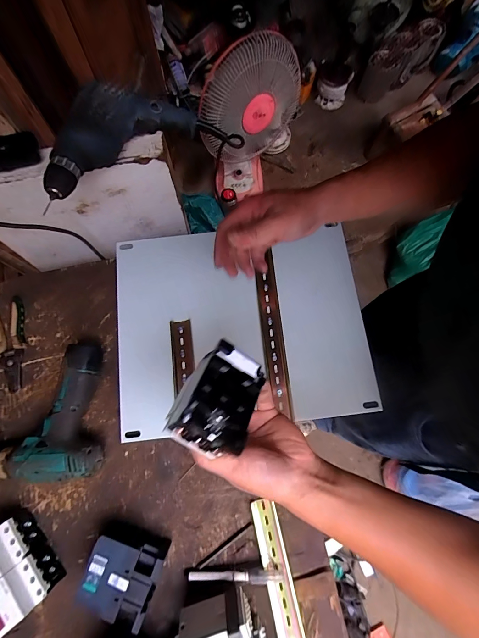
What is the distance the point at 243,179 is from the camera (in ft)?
4.760

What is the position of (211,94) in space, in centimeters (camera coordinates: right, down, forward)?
(-9.3, -73.3, 98.1)

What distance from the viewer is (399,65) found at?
1532mm

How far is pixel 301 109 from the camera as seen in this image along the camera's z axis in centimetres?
154.8

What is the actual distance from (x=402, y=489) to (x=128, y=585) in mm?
1119

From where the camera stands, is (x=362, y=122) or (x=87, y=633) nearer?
(x=87, y=633)

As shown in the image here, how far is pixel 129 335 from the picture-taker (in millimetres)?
504

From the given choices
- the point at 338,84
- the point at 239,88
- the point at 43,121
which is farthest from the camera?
the point at 338,84

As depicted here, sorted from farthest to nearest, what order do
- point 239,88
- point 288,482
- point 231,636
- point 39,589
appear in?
1. point 239,88
2. point 39,589
3. point 231,636
4. point 288,482

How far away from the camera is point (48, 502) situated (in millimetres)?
455

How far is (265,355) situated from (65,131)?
1.395ft

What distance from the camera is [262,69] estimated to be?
99.1 cm

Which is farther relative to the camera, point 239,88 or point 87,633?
point 239,88

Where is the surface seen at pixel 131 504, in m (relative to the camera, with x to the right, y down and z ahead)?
(-0.164, 0.280, 0.456)

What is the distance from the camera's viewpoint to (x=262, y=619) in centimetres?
42.1

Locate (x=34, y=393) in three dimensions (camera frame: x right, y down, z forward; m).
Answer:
(-0.342, 0.124, 0.497)

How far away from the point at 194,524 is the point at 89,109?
24.69 inches

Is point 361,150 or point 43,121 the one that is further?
point 361,150

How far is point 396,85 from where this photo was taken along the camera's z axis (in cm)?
157.2

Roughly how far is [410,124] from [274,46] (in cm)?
74.5

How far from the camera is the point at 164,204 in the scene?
581 millimetres

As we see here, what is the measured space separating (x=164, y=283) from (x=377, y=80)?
5.728 feet

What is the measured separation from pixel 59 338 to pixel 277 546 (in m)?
0.477
